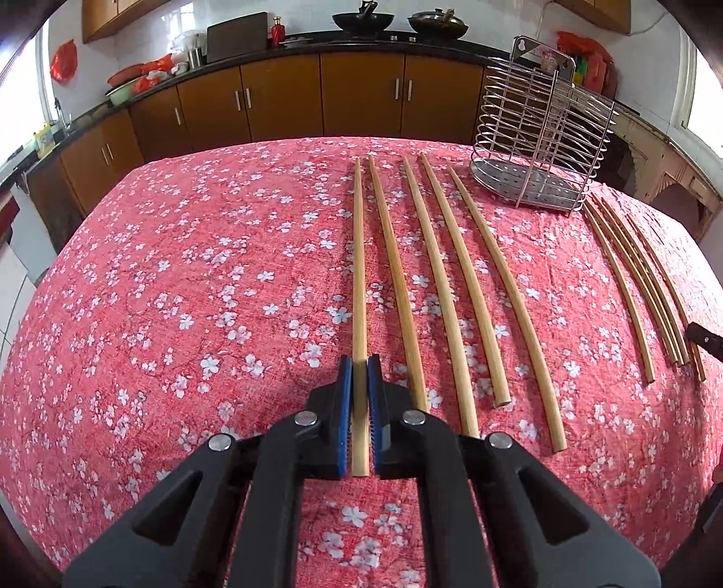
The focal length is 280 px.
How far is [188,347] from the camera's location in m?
0.13

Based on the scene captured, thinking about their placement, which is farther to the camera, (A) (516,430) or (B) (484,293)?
(B) (484,293)

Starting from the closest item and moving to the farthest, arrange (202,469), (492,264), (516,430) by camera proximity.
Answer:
(202,469) → (516,430) → (492,264)

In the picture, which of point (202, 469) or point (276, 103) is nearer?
point (202, 469)

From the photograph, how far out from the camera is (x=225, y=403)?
11.6 centimetres

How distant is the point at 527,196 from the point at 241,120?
1395mm

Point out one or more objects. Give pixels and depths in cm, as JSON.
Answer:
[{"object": "pink floral tablecloth", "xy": [203, 294], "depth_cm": 15.8}, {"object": "pale wooden chopstick", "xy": [359, 271], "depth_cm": 16.7}, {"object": "desk", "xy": [180, 294], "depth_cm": 15.7}]

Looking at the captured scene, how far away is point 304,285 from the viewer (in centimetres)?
16.3

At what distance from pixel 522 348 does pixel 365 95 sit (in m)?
1.32

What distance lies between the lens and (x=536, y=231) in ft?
0.67

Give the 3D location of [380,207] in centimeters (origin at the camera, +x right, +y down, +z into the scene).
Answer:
(1.5, -6.6, 20.6)

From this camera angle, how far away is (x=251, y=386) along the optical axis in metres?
0.12

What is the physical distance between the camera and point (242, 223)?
0.664ft

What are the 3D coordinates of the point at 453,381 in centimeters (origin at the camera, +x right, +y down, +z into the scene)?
(4.5, 4.3, 12.7)

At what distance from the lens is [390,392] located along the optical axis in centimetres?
8.7

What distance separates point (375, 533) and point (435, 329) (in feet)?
0.35

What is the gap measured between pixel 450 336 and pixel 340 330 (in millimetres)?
57

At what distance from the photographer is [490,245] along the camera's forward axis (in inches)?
7.20
